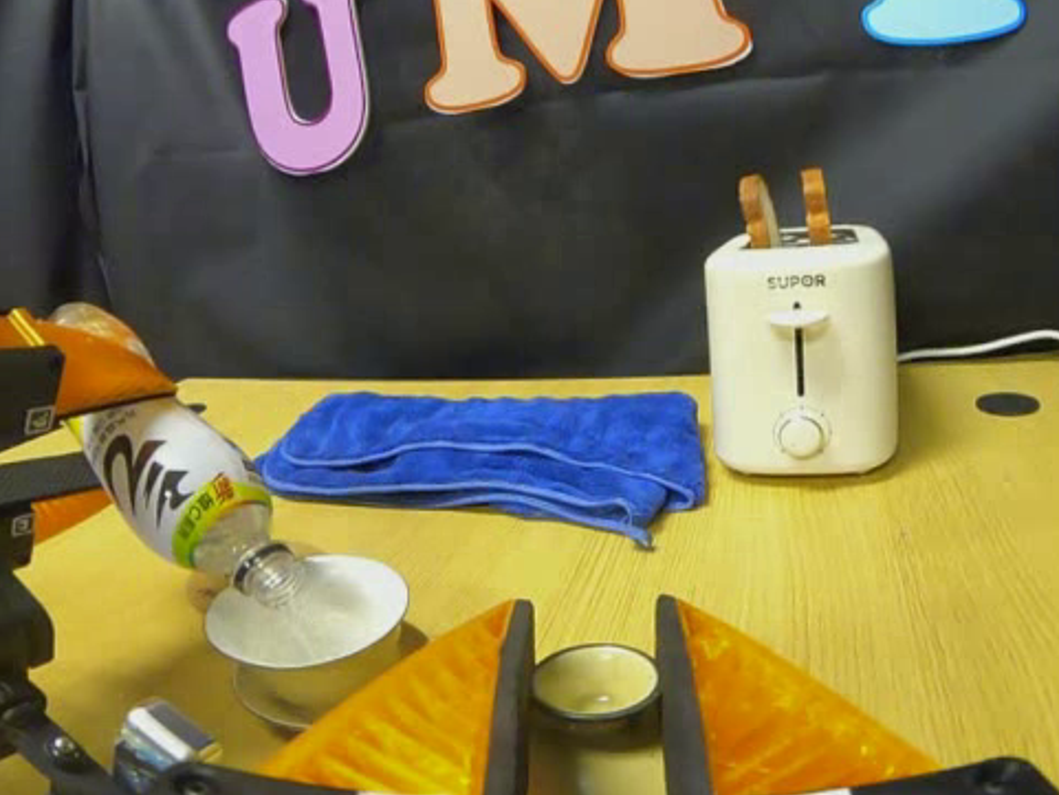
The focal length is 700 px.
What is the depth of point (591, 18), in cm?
74.5
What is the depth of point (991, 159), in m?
0.58
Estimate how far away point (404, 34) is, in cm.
83.3
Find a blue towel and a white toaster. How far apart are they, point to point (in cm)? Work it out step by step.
Blue towel: pixel (588, 461), depth ≈ 47.5 cm
White toaster: pixel (795, 296), depth ≈ 43.0 cm
Difference in the image plane ≈ 18.3 cm
Depth difference = 47.5 − 43.0 = 4.5 cm
Distance = √(difference in the image plane² + depth difference²) = √(18.3² + 4.5²) = 18.8 cm
